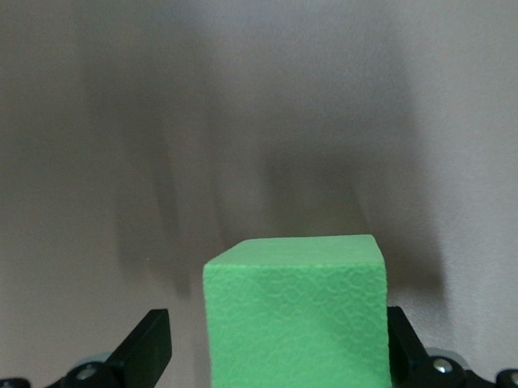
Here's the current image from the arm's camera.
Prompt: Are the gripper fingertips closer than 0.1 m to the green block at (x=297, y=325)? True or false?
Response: True

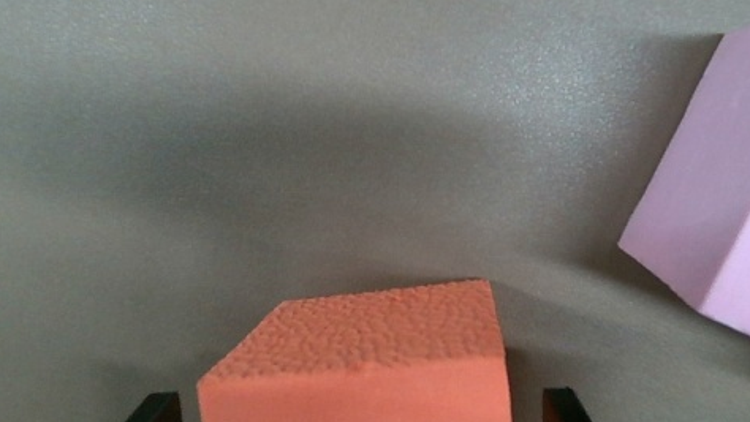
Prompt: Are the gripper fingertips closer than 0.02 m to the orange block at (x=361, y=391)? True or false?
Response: False

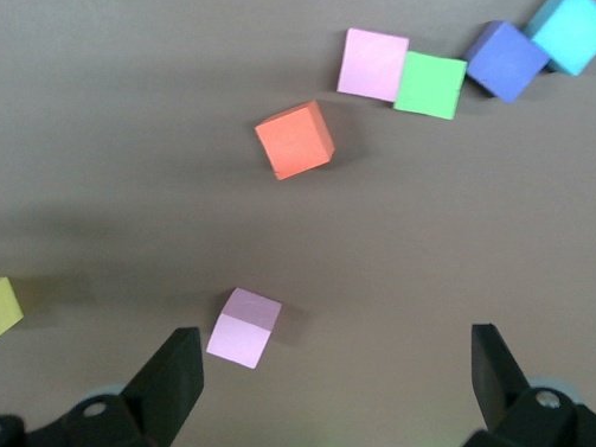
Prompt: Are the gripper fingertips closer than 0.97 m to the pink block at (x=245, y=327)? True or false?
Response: True

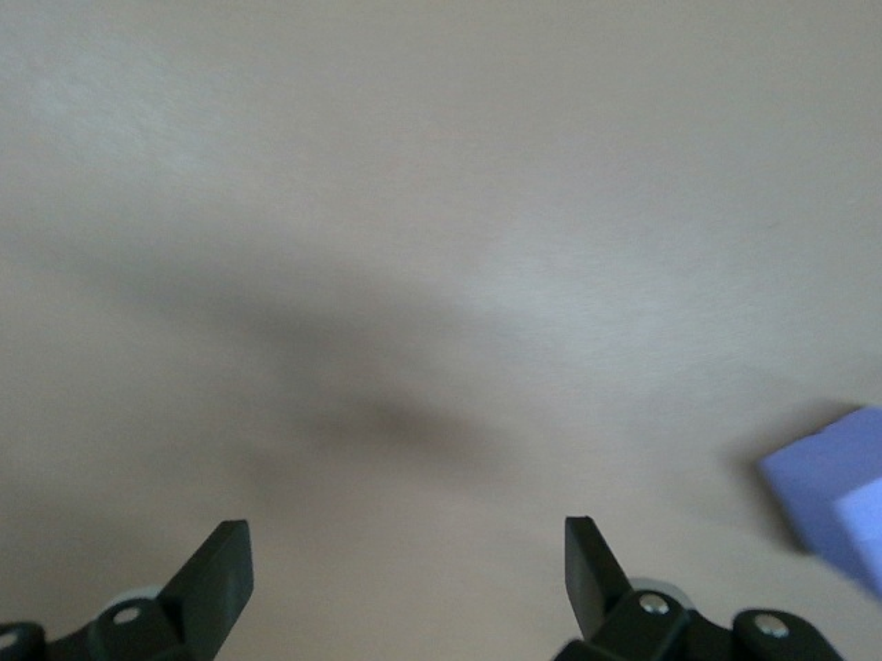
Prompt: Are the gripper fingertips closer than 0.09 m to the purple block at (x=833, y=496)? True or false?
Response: False

